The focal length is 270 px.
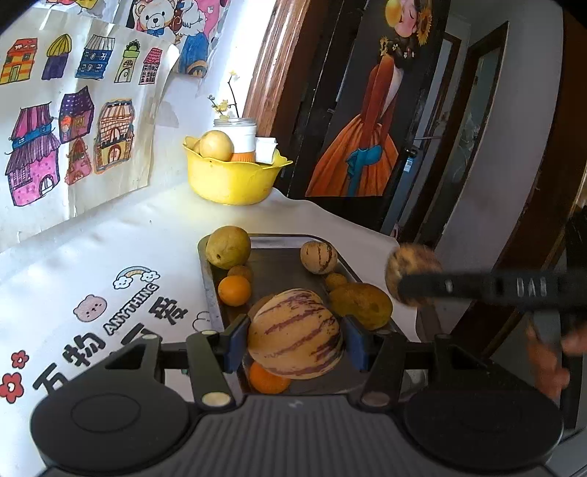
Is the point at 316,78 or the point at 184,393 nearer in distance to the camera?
the point at 184,393

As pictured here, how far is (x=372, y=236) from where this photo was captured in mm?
570

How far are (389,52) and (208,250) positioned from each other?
1028 mm

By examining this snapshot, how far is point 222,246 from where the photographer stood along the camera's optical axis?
30.7 cm

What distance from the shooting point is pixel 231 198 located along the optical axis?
0.475 metres

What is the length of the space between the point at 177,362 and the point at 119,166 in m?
0.376

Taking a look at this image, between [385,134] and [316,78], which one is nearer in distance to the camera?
[316,78]

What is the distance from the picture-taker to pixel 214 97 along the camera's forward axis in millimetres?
473

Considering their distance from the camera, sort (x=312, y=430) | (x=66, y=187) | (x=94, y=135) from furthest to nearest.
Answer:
(x=94, y=135), (x=66, y=187), (x=312, y=430)

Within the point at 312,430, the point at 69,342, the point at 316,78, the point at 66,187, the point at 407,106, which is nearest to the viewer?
the point at 312,430

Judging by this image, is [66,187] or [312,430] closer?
[312,430]

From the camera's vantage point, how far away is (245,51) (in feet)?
1.577

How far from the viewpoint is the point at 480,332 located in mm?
788

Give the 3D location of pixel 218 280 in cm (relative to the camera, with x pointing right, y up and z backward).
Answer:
(-9.0, -3.0, -30.7)

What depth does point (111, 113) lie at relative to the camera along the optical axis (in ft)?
0.900

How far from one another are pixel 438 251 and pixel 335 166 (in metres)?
0.991

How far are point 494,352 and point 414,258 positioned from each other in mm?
767

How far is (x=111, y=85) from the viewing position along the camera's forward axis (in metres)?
0.248

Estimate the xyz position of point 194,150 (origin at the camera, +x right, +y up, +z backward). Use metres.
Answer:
(-0.183, 0.187, -0.441)

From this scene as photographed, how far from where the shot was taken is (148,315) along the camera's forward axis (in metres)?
0.237

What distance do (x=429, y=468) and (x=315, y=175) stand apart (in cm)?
95.2

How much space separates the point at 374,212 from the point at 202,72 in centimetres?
115.4

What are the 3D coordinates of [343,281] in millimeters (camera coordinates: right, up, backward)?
(61, -34, -346)
